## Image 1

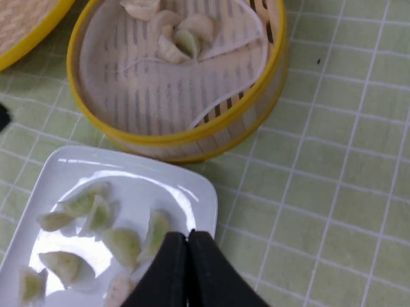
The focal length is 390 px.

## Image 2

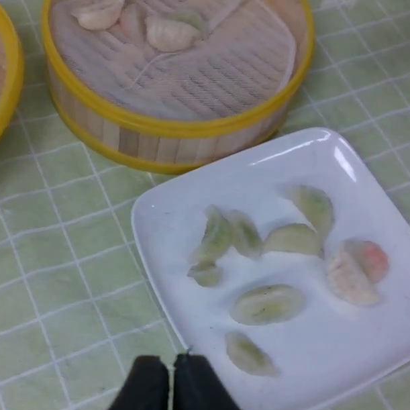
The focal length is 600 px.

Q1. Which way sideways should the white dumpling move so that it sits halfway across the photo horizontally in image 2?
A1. left

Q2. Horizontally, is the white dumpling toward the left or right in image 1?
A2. left

